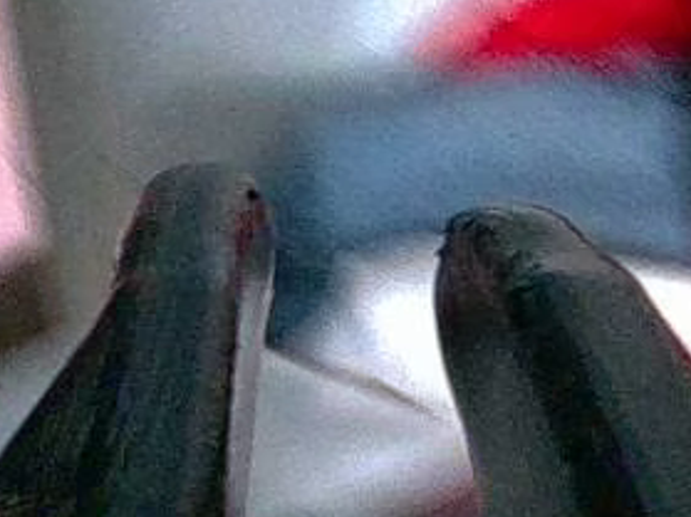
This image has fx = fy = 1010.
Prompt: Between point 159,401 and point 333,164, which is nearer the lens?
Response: Point 159,401.

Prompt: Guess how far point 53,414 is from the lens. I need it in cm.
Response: 6.6 centimeters.

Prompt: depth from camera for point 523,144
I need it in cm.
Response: 22.5 centimeters.

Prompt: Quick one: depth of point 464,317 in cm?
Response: 9.6 centimeters.

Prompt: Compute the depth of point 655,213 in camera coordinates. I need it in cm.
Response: 21.9 centimeters.

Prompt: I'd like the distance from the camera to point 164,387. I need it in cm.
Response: 6.5 centimeters.

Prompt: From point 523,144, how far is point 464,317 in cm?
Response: 13.5 centimeters.

